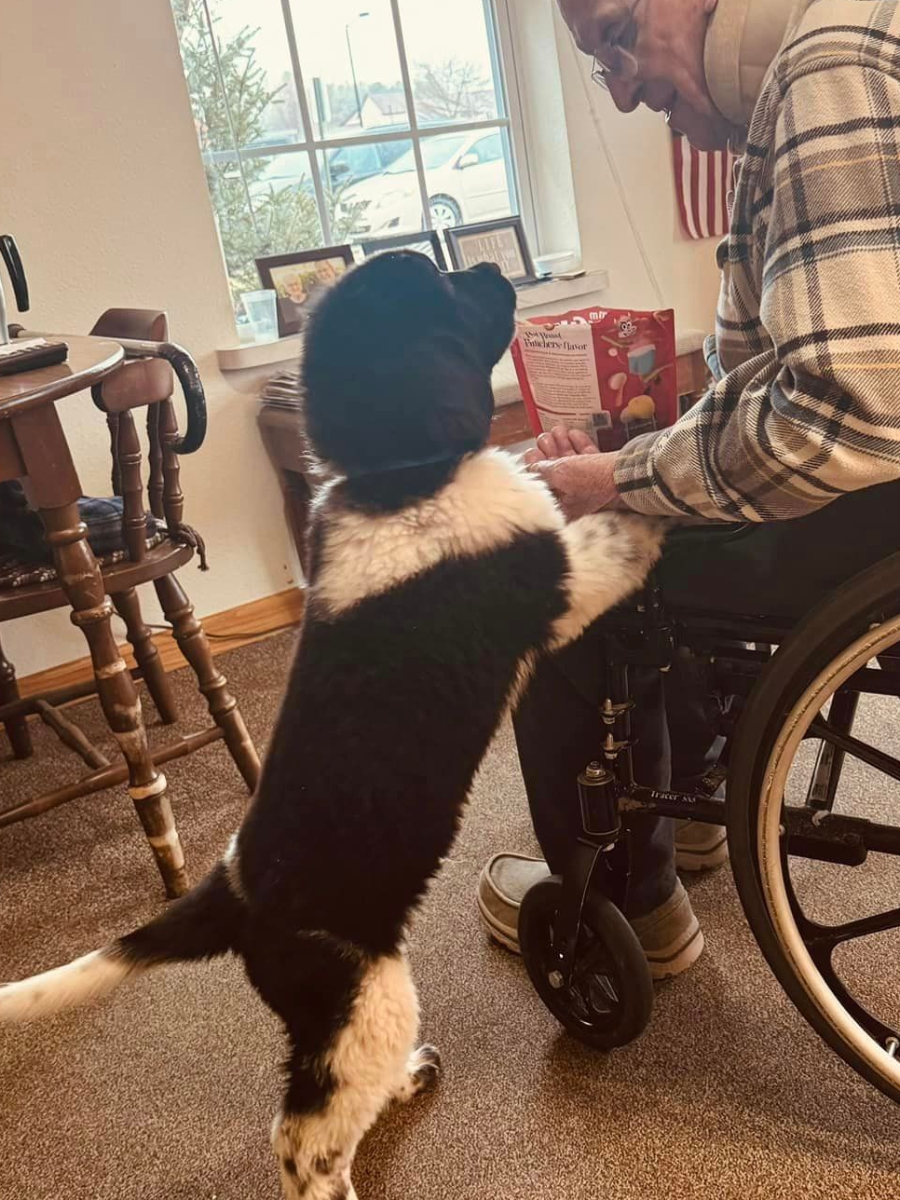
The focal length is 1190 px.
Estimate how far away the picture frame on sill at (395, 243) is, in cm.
309.2
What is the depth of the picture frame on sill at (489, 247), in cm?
316.6
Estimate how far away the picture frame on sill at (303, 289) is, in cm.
285.0
